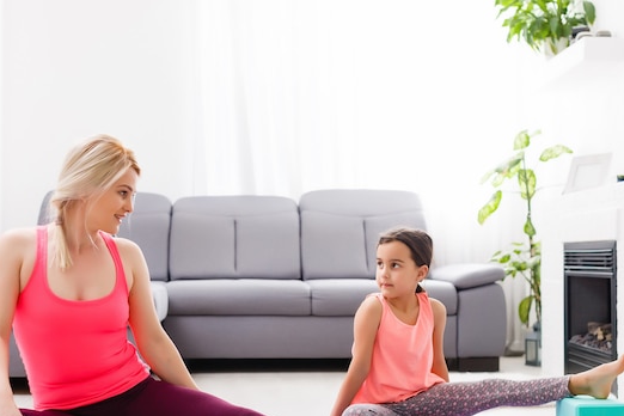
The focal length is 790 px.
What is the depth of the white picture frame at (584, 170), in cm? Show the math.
Edge pixels: (563, 193), (611, 153)
Real size ≈ 31.0 cm
Size in pixels = √((611 − 563)² + (193 − 153)²) = 62 px
Distance = focal length × real size / size in pixels = 790 × 31.0 / 62 = 395.0 cm
